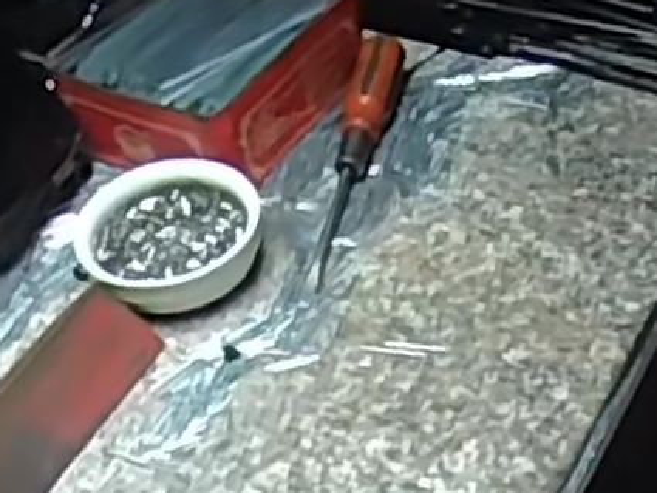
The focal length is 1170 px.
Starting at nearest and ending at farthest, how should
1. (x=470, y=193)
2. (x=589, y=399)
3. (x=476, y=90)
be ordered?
(x=589, y=399) < (x=470, y=193) < (x=476, y=90)

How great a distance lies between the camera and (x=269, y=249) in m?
0.497

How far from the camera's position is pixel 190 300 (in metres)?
0.466

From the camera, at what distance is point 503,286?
1.516 ft

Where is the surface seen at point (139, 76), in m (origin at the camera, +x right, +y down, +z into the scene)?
(-0.084, -0.076, 0.533)

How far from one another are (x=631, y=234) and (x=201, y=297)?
0.175 metres

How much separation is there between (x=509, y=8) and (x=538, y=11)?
0.58 inches

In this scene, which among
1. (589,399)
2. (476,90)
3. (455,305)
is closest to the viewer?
(589,399)

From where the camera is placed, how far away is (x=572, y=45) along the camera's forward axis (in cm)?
56.2

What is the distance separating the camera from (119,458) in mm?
428

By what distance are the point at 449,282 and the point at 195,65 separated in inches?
6.25

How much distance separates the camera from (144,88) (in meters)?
0.529

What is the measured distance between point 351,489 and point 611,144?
20.9cm

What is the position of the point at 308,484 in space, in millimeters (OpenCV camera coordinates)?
(-7, 83, 407)

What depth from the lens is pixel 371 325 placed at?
17.98 inches

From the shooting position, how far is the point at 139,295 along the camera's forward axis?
18.09 inches

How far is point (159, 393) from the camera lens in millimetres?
448

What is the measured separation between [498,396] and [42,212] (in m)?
0.222

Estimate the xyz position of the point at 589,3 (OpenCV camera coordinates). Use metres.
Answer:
(0.129, -0.120, 0.572)

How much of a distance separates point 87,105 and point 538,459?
0.843ft

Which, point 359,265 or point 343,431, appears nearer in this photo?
point 343,431

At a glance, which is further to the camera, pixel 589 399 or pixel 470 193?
pixel 470 193

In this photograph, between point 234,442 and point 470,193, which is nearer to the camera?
point 234,442
